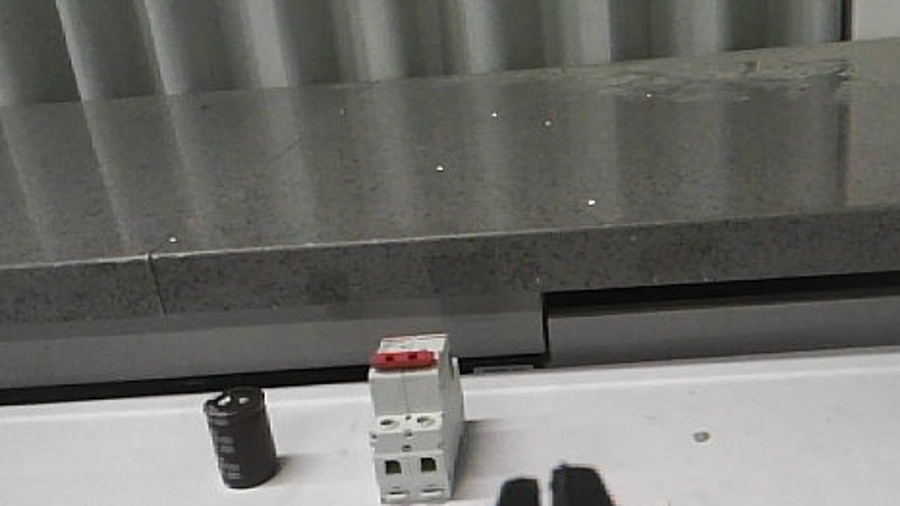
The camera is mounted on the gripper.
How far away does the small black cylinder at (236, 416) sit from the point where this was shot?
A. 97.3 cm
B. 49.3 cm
B
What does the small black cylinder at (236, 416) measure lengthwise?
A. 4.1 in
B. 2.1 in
B
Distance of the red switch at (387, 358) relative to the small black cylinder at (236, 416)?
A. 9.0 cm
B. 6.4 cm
A
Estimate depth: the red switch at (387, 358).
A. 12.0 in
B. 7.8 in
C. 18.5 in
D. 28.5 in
C
